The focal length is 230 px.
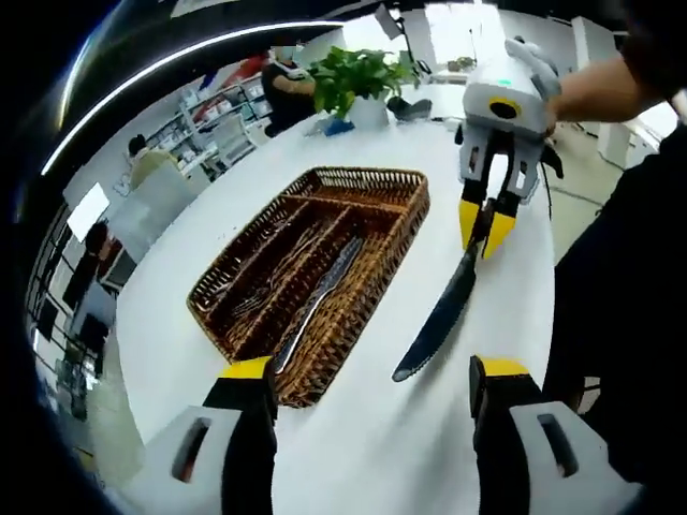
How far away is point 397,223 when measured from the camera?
25.6 centimetres

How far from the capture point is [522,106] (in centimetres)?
10.5

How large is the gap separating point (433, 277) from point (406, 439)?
7.05 inches

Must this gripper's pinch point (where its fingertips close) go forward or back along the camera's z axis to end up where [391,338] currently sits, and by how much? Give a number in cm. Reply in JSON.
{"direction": "forward", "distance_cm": 9.8}

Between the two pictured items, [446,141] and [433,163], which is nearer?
[433,163]

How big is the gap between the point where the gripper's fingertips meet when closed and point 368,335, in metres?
0.108

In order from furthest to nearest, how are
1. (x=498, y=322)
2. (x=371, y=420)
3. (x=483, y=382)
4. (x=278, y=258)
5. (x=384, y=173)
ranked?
(x=384, y=173)
(x=278, y=258)
(x=498, y=322)
(x=371, y=420)
(x=483, y=382)

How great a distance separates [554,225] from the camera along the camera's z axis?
1.072 m

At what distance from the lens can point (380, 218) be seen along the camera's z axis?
301mm

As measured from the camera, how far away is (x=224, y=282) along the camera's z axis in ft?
1.074

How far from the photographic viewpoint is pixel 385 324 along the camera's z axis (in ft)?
0.767

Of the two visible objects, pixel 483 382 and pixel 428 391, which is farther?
pixel 428 391

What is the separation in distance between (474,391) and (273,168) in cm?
76.7

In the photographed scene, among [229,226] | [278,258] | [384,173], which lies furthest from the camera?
[229,226]

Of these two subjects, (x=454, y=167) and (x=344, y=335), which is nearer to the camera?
(x=344, y=335)

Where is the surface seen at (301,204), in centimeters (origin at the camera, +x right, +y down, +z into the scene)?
(-10.9, -10.2, 36.9)

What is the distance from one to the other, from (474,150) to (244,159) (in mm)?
1112

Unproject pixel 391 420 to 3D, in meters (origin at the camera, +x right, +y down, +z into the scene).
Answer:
(0.023, 0.140, 0.167)

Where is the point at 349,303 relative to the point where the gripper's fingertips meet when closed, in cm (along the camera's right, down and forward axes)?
(-1.2, -1.4, 8.1)

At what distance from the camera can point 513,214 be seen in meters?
0.171

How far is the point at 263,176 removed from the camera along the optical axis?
0.636 metres

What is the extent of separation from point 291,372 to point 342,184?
341 millimetres

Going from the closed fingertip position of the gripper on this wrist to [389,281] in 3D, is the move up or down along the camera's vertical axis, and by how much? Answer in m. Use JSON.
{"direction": "up", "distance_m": 0.029}

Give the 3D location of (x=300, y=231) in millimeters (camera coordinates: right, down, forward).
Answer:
(-104, -52, 351)

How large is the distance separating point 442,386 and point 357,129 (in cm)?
81.0

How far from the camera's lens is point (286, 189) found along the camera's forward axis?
0.397 metres

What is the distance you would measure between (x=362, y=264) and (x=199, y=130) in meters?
5.285
